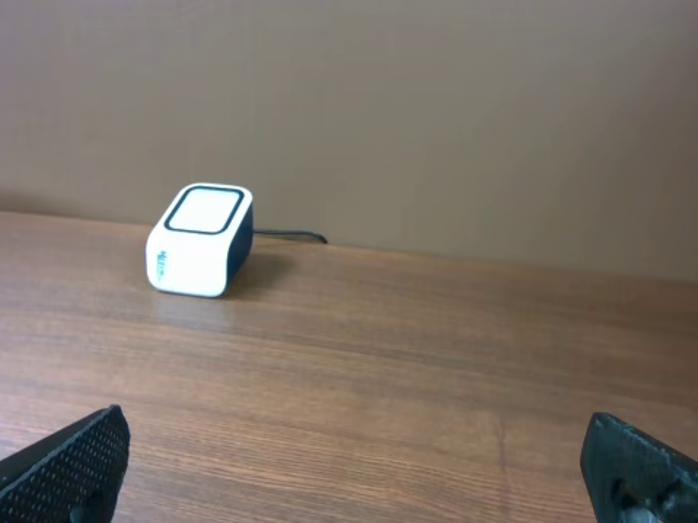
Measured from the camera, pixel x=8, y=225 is 26.1 in away.
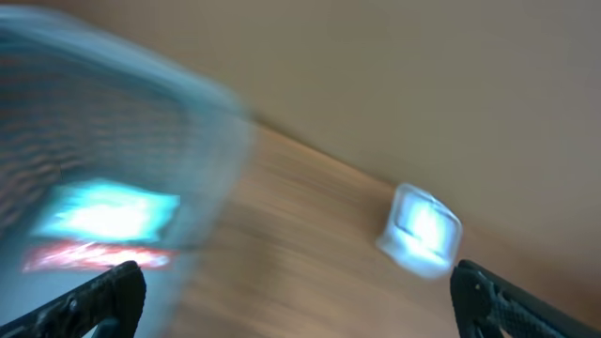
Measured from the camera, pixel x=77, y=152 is 18.1 in away.
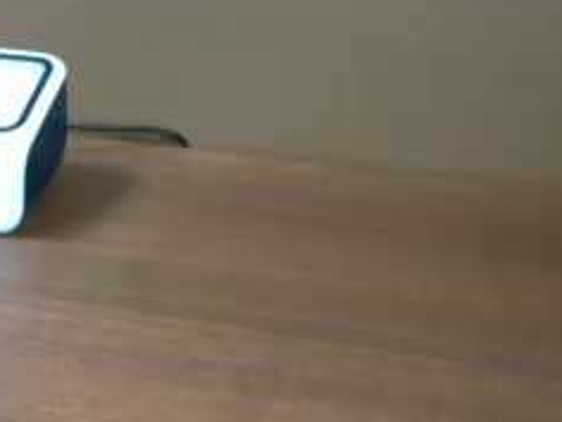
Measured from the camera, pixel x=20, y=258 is 18.6 in away.
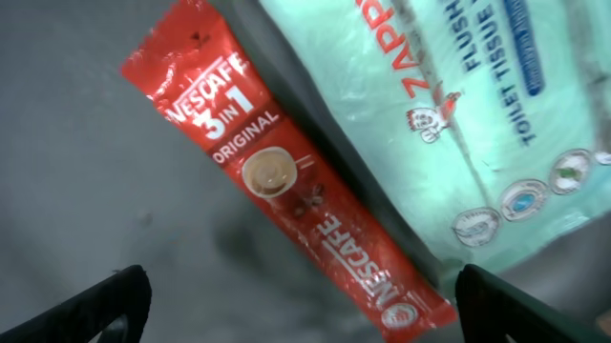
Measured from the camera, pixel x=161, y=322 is 5.4 in away.
